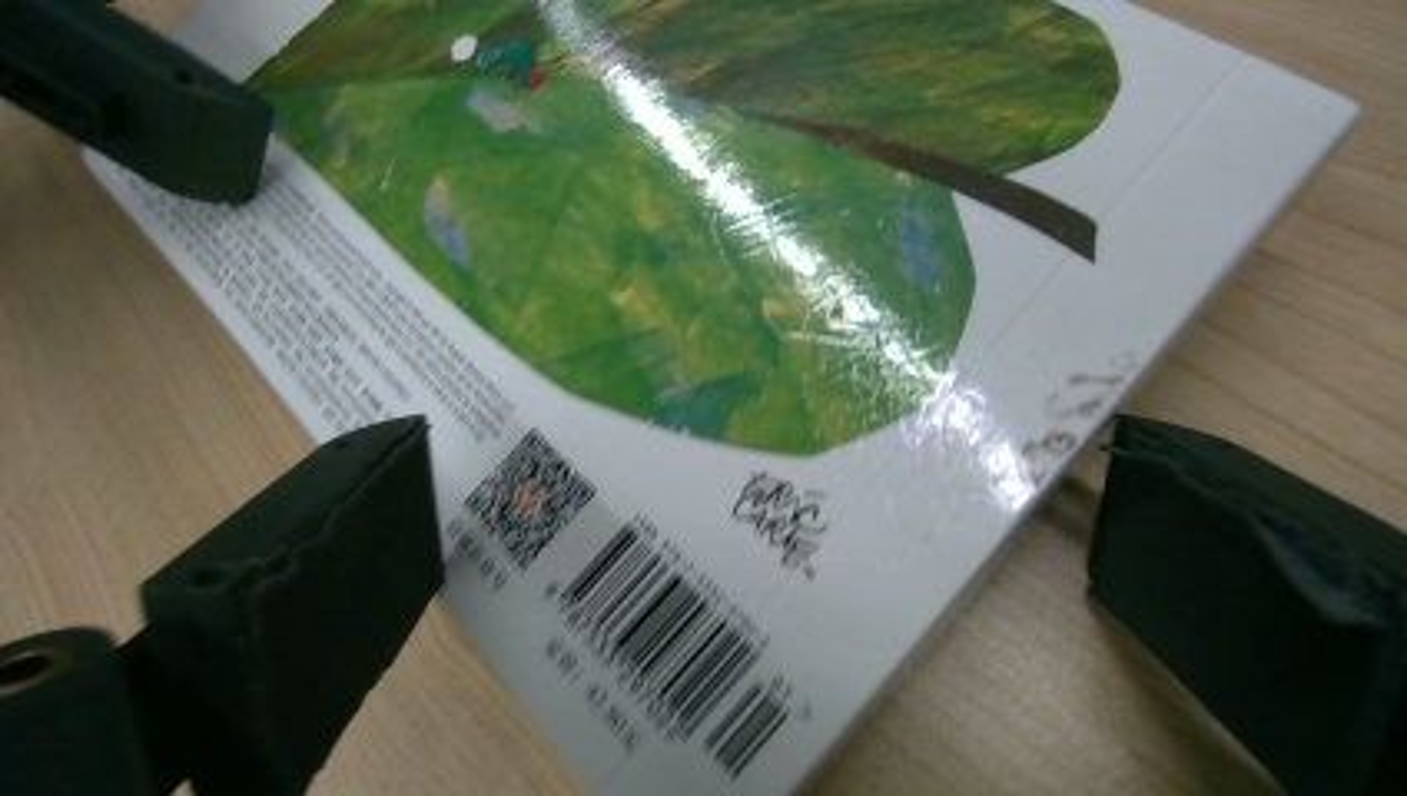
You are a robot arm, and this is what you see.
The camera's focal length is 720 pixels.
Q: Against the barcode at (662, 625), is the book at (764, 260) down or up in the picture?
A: up
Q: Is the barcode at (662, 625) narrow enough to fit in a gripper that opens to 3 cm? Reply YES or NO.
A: YES
